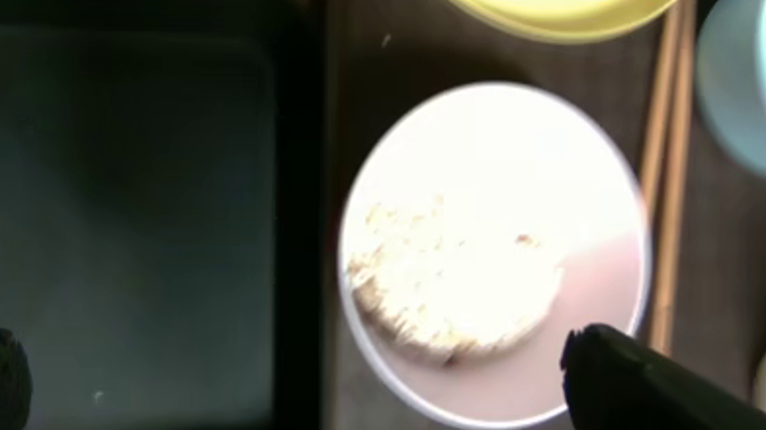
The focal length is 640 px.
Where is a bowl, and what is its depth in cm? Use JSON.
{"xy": [493, 145], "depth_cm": 25.7}
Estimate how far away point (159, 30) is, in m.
0.25
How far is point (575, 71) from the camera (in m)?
0.29
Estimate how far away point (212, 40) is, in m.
0.25
